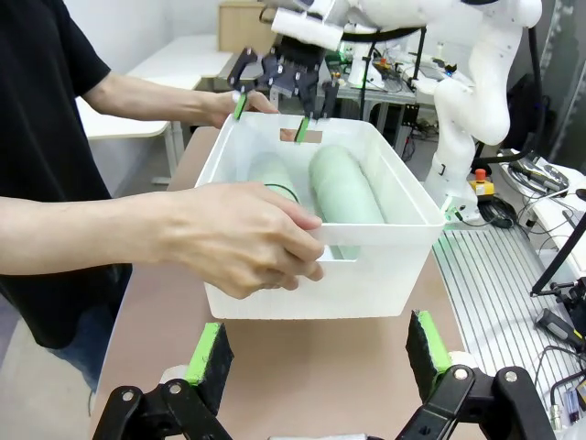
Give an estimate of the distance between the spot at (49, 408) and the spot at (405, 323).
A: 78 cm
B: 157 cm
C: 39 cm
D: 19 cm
B

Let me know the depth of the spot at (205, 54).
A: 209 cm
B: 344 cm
A

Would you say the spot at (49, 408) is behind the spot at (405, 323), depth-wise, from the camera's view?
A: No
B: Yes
B

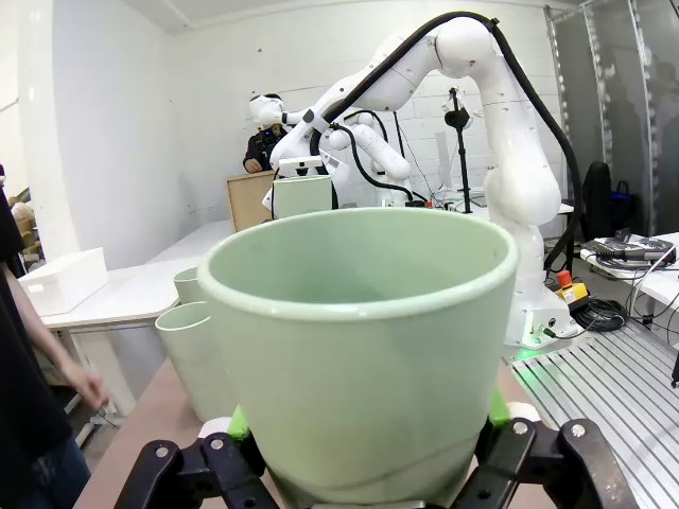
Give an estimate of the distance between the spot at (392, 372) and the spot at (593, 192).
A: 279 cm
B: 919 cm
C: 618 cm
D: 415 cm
A

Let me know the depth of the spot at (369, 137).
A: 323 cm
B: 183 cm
B

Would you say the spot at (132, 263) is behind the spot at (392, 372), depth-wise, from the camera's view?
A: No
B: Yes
B

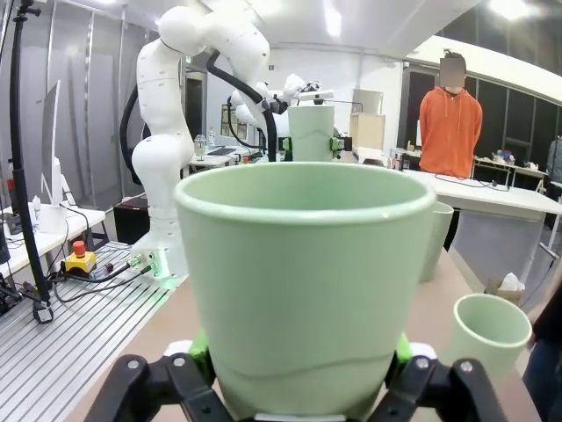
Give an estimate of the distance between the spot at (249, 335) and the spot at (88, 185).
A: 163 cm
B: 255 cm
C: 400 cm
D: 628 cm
C

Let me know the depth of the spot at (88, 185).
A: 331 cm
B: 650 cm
A

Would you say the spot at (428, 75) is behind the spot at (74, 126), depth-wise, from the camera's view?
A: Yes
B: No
A

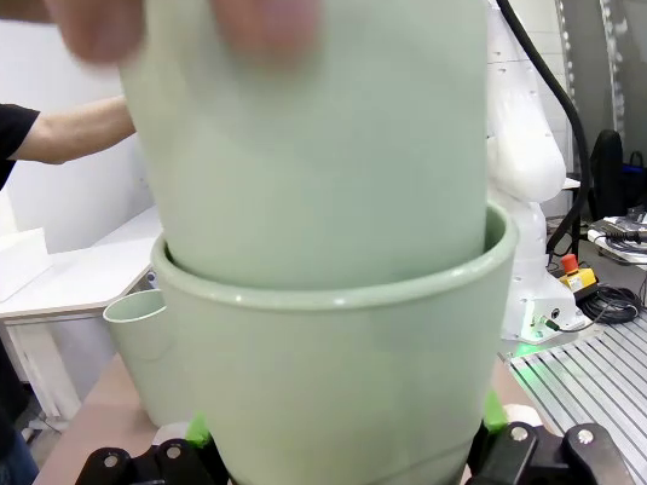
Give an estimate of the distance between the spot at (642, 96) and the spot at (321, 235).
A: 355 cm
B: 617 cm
A

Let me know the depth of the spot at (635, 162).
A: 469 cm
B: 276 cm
B

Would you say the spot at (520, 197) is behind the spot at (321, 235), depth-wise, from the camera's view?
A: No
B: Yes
B

